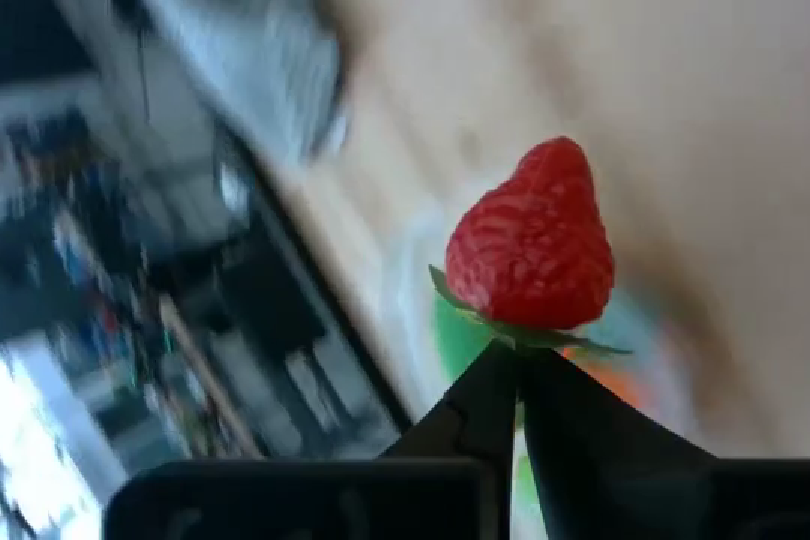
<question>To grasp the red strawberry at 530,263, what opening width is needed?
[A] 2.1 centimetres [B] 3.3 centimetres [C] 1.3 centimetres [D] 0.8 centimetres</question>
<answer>[B]</answer>
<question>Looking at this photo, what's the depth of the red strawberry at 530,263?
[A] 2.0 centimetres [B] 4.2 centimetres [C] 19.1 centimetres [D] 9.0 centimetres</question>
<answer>[D]</answer>
